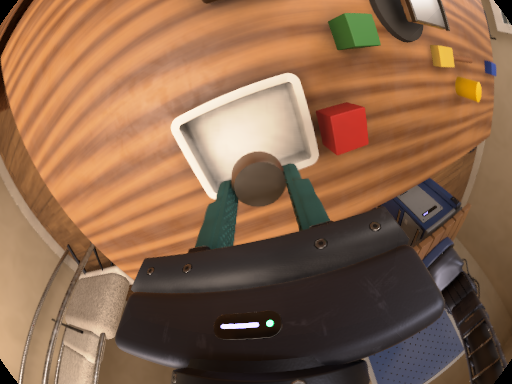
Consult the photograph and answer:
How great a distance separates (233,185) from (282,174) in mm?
38

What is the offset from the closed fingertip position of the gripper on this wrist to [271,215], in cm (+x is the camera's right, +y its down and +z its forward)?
(2.7, 5.3, 20.0)

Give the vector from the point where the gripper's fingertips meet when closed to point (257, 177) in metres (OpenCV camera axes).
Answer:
(-0.002, -0.003, -0.016)

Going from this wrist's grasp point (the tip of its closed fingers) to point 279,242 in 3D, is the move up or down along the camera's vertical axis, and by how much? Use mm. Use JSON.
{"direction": "down", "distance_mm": 26}

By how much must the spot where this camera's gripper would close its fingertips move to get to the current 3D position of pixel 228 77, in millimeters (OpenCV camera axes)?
(-40, -147, 62)

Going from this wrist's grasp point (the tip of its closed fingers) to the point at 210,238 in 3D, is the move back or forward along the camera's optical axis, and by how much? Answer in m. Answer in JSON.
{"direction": "back", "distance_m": 0.058}

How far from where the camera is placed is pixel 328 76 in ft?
0.733

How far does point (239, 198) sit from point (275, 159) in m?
0.041

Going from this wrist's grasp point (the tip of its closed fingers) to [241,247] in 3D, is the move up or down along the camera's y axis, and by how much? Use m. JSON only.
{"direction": "down", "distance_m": 0.029}

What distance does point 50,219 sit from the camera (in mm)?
1084

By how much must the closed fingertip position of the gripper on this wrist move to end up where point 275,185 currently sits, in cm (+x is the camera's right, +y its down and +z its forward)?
(1.2, 0.3, -1.0)

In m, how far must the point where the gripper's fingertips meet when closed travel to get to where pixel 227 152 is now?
0.137

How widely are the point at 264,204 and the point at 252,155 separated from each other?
0.136 ft

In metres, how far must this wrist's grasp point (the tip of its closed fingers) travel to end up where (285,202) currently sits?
0.196

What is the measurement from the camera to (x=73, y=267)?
4.568 ft

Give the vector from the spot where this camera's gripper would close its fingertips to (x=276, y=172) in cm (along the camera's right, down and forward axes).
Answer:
(1.2, -0.7, -1.6)

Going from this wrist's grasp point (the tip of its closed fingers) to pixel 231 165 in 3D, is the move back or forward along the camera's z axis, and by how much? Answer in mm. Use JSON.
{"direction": "forward", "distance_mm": 130}

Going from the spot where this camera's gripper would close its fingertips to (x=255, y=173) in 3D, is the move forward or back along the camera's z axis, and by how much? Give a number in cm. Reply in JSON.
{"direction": "back", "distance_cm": 1.8}

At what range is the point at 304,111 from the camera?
0.718ft

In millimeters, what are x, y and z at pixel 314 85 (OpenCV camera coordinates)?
(86, -157, 231)
